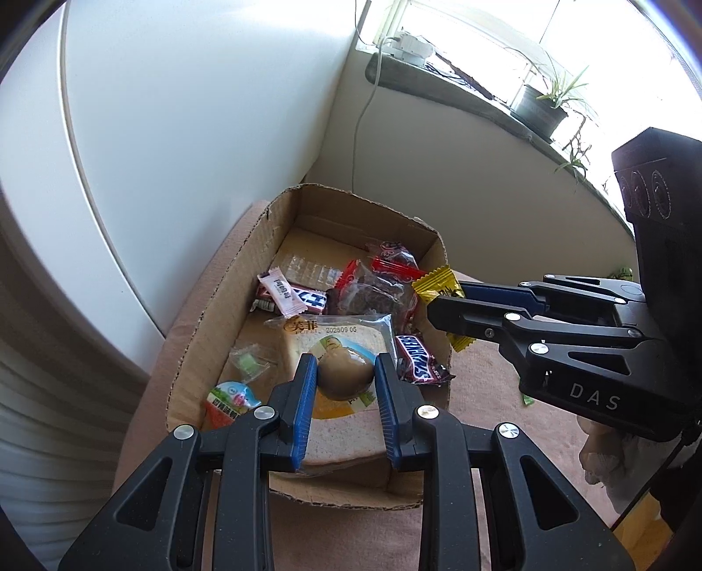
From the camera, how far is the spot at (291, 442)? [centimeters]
approximately 7.0 cm
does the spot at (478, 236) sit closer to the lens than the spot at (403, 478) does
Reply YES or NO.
NO
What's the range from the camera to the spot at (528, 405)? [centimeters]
approximately 25.1 cm
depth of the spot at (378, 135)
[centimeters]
approximately 57.2 cm
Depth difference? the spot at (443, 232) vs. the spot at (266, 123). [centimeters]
approximately 48.7 cm
